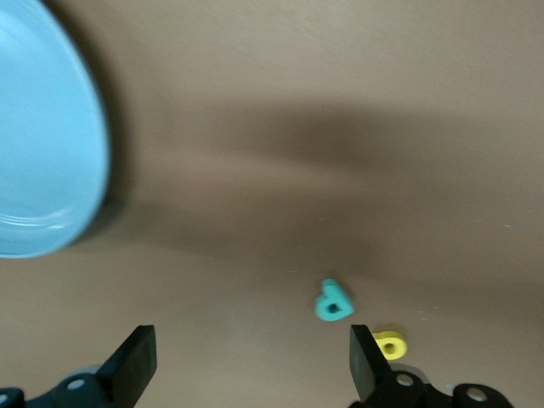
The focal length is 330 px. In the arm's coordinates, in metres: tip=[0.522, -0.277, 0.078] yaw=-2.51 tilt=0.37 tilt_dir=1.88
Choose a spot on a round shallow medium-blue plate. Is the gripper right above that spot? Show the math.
Round shallow medium-blue plate: at (53, 132)
Going straight down, the gripper lands at: (273, 244)
Error right in the picture ≈ -0.143 m
Error up in the picture ≈ 0.082 m
Picture right, in the arm's axes = (cos(yaw), sin(yaw)) = (cos(-2.51), sin(-2.51)) = (-0.807, -0.590)
Picture up, in the arm's axes = (-sin(yaw), cos(yaw)) = (0.590, -0.807)
Move = error right · picture right + error up · picture up = -0.143 · (-0.807, -0.590) + 0.082 · (0.590, -0.807) = (0.164, 0.018) m
Target = tip + move = (0.522, -0.277) + (0.164, 0.018) = (0.686, -0.259) m
Length of the move = √(0.164² + 0.018²) = 0.165 m
Lined up (within 0.02 m)? 0.165 ≥ 0.02, so no
